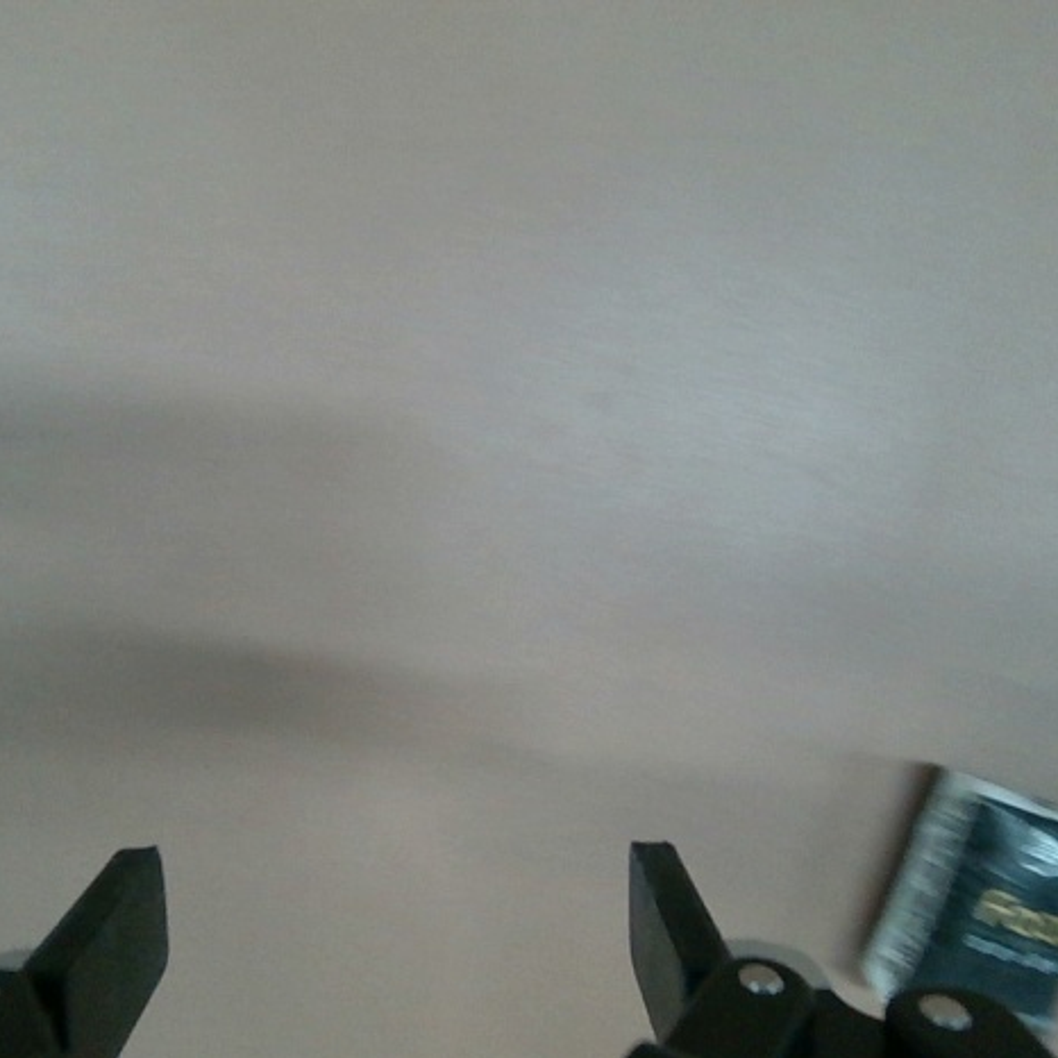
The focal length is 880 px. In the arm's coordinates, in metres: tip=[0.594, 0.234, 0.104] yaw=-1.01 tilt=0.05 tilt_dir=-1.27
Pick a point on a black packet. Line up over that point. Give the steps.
Black packet: at (1006, 875)
Spot straight below the gripper: (399, 698)
Error right in the picture ≈ 0.184 m
Error up in the picture ≈ -0.054 m
Picture right, in the arm's axes = (cos(yaw), sin(yaw)) = (cos(-1.01), sin(-1.01)) = (0.532, -0.847)
Picture up, in the arm's axes = (-sin(yaw), cos(yaw)) = (0.847, 0.532)
Move = error right * picture right + error up * picture up = 0.184 * (0.532, -0.847) + (-0.054) * (0.847, 0.532) = (0.052, -0.185) m
Goal = tip + move = (0.594, 0.234) + (0.052, -0.185) = (0.646, 0.049) m
Length of the move = sqrt(0.052^2 + (-0.185)^2) = 0.192 m
Already lined up (within 0.02 m)? 0.192 >= 0.02, so no
